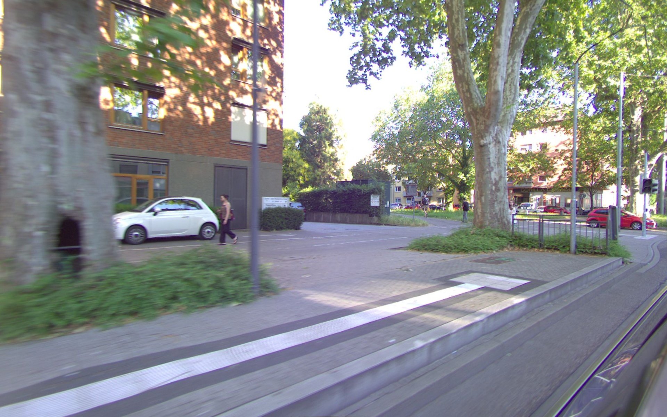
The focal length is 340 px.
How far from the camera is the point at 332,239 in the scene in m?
13.4

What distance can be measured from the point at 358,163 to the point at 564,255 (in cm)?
4716

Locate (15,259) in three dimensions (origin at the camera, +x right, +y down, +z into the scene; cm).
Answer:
(-300, 51, 331)

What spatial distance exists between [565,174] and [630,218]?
4067 centimetres

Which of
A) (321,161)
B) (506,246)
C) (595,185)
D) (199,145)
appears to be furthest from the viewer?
(595,185)

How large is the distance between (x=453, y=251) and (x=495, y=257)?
1.31 meters

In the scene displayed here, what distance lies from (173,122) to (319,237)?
8.03 metres

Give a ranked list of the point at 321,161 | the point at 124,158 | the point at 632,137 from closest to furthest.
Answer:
the point at 124,158, the point at 632,137, the point at 321,161

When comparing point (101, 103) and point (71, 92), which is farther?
point (101, 103)

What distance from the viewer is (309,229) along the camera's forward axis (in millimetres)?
17011

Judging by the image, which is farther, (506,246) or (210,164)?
(210,164)

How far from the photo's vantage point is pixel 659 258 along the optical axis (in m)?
9.74

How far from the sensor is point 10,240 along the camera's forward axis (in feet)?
10.9

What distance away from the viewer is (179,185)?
49.9 ft

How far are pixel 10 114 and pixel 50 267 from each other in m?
1.54

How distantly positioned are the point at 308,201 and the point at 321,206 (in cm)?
166

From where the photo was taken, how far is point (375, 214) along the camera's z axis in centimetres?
2353

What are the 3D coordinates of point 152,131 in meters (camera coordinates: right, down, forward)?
(-7.37, -2.94, 14.43)

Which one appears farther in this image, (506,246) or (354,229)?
(354,229)

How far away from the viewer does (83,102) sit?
374cm

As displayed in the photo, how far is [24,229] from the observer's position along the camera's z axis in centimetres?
333

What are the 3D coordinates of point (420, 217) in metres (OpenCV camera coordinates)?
(7.11, 0.96, 26.80)

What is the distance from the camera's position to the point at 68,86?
3616 mm
